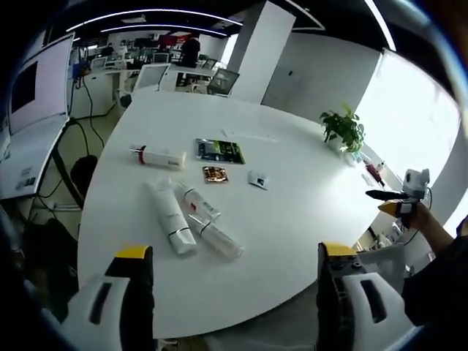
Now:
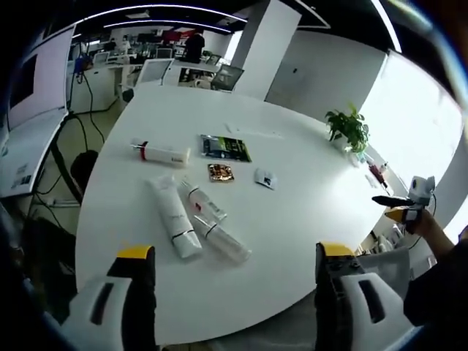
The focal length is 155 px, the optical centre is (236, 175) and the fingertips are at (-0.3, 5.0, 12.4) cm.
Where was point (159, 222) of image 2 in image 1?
[156, 221]
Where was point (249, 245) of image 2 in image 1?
[242, 242]
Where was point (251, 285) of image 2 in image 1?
[244, 281]
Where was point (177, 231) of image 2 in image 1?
[173, 229]
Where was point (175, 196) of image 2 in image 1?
[171, 197]
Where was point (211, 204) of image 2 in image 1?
[205, 204]
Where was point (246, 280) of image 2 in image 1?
[239, 276]
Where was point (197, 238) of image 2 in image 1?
[191, 235]
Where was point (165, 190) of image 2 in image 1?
[162, 192]
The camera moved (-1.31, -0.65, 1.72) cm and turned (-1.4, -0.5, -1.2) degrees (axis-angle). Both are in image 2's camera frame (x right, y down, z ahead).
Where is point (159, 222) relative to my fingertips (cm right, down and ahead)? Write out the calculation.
Same point in image 1: (156, 221)
Lens distortion: too large to triangulate
Depth ≈ 25.4 cm
Right of the camera ≈ -14.6 cm
Down from the camera ≈ 8.8 cm
From the fingertips = (right, down, depth) - fingertips = (-14.6, 8.8, 25.4) - (-0.3, 5.0, 12.4) = (-14.3, 3.8, 13.0) cm
Would the fingertips close on that exact spot? no
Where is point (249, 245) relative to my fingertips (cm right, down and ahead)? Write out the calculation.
Same point in image 1: (242, 242)
Lens distortion: small
Without the rotation = (242, 242) rotated by (1.4, 0.5, 1.2) degrees = (242, 238)
Shift in x = 242 - 249 = -7 px, too small to triangulate
Depth ≈ 28.1 cm
Right of the camera ≈ 2.5 cm
Down from the camera ≈ 13.7 cm
From the fingertips = (right, down, depth) - fingertips = (2.5, 13.7, 28.1) - (-0.3, 5.0, 12.4) = (2.8, 8.7, 15.7) cm
Would the fingertips close on that exact spot? no
